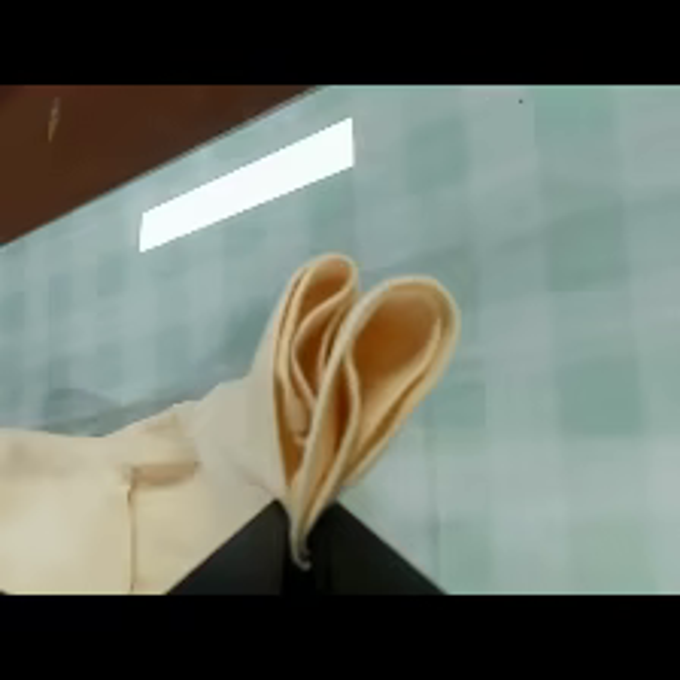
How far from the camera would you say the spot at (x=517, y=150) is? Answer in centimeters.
37.0 centimetres
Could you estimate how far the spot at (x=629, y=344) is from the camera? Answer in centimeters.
32.5 centimetres
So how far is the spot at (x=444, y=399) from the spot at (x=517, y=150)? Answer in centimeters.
13.8 centimetres
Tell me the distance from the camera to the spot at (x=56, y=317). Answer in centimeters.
63.8 centimetres
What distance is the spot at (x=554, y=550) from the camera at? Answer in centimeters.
33.8 centimetres
